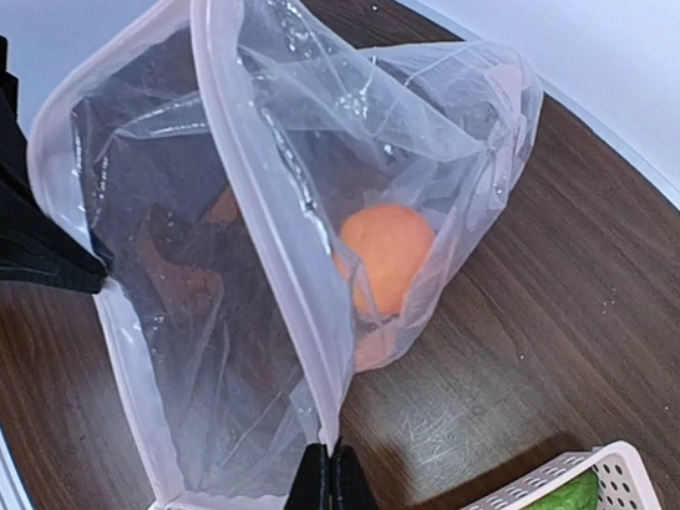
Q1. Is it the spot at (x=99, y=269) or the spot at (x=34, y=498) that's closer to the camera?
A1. the spot at (x=99, y=269)

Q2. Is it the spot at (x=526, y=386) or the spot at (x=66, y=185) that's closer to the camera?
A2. the spot at (x=66, y=185)

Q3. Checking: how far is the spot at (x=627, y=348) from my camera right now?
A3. approx. 29.8cm

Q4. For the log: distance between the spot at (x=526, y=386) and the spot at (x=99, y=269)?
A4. approx. 30.5cm

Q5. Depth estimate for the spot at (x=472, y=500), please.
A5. approx. 27.4cm

